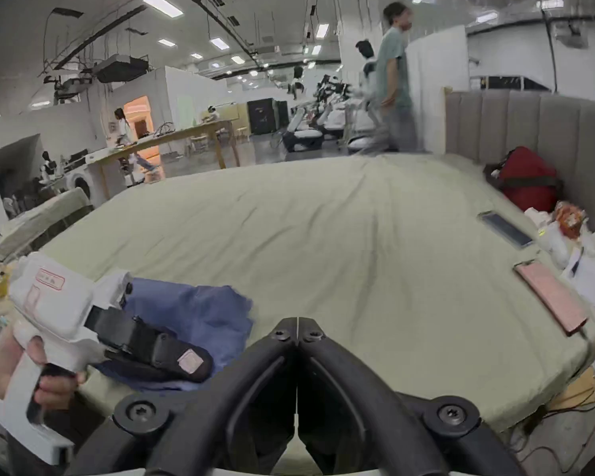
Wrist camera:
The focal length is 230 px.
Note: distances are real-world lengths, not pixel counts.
The distance of pixel (445,340) from pixel (112,313) is about 35 centimetres.
As far as I can tell, pixel (420,107) is 263 centimetres from the camera.
The camera's distance to pixel (333,142) is greater than its distance to pixel (112,313) by 410 centimetres.
The depth of pixel (429,76) is 217 centimetres.
Pixel (464,229) appears at a camera distance of 38 centimetres.
The front-to-back separation from pixel (445,340) back to pixel (130,93) is 474 centimetres.
